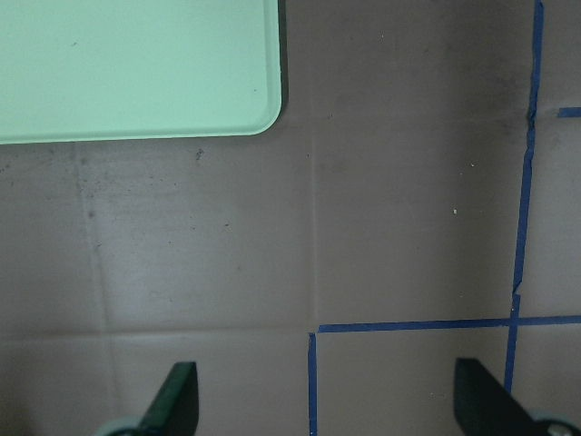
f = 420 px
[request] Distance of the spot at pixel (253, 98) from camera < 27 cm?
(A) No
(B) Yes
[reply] (A)
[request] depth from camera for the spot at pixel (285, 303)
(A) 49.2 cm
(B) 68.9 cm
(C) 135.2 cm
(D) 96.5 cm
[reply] (A)
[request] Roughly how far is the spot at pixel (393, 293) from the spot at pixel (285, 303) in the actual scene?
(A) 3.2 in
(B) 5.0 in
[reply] (B)
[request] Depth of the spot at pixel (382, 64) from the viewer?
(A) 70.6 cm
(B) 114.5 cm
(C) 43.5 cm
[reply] (C)
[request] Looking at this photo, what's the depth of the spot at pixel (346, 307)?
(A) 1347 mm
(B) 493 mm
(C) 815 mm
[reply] (B)
